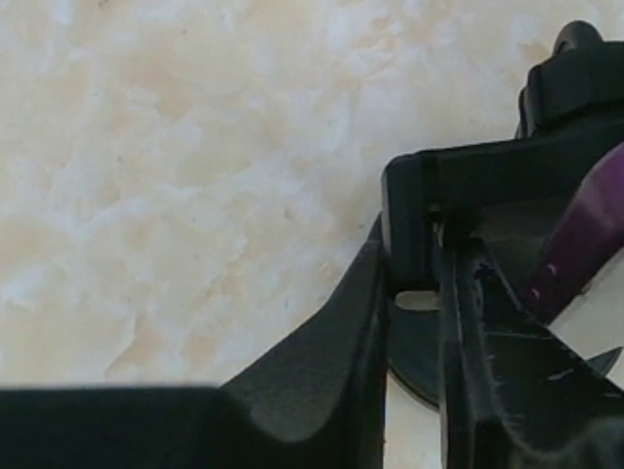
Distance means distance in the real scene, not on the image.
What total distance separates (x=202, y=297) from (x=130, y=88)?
10.1cm

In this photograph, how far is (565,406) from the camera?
0.075m

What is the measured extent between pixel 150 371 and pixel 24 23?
0.559 feet

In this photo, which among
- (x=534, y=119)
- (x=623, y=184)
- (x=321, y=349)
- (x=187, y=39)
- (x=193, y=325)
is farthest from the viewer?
(x=187, y=39)

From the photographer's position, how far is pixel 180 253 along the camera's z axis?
0.353 meters

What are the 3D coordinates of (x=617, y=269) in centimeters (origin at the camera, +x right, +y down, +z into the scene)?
(3.3, 0.4, 8.3)

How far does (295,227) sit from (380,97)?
0.070m

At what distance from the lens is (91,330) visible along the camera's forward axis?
0.350 m

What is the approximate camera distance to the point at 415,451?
0.328 meters

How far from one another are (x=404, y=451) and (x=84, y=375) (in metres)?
0.134

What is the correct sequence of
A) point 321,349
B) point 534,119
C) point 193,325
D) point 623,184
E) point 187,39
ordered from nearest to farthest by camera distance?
point 623,184 < point 321,349 < point 534,119 < point 193,325 < point 187,39

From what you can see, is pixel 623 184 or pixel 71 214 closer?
pixel 623 184

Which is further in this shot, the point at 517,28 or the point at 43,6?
the point at 43,6

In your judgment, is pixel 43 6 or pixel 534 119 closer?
pixel 534 119

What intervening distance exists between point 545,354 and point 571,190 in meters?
0.044

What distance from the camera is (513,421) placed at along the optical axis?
0.070 metres

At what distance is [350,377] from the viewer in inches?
3.40

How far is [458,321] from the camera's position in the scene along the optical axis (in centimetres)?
11.0

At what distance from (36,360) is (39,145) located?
9.2 centimetres

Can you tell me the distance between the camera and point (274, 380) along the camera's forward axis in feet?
0.283

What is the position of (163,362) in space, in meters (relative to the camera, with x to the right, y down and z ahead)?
(-0.059, 0.051, 0.345)

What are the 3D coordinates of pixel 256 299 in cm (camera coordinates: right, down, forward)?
(-2.2, 2.7, 34.6)

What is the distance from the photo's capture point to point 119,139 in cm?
36.5
